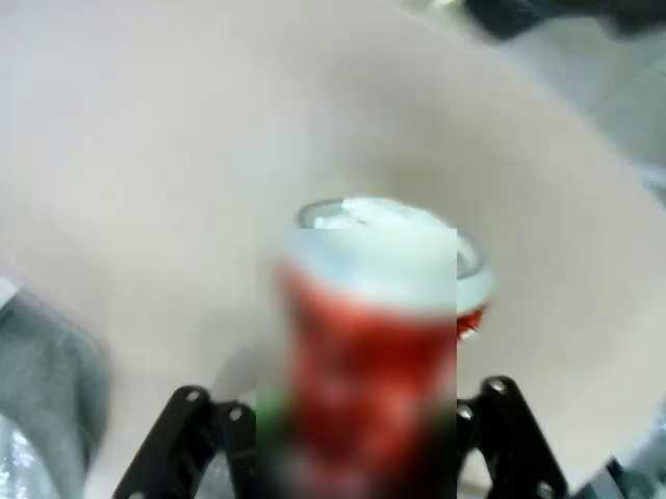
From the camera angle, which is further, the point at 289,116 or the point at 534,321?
the point at 534,321

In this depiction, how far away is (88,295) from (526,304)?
0.310m

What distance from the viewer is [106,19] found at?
0.171 metres

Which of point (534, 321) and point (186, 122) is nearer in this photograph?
point (186, 122)

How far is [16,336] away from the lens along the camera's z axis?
207mm

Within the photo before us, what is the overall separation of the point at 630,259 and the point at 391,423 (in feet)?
0.786

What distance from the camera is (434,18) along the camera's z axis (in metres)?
0.173

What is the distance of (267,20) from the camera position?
0.573 feet

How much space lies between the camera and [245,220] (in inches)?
8.44

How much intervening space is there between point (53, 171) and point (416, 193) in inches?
9.55

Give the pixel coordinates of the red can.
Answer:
(368, 312)

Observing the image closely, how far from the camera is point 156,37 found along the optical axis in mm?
177

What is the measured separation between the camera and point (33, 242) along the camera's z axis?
0.735ft

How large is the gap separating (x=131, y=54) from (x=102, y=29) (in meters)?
0.033

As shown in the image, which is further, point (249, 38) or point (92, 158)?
point (92, 158)

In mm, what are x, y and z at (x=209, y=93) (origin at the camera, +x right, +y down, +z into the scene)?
(-69, -92, 189)

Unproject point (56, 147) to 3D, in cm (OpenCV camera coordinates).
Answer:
(-18.9, -7.5, 19.9)

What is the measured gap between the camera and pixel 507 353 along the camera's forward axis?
24.0 cm
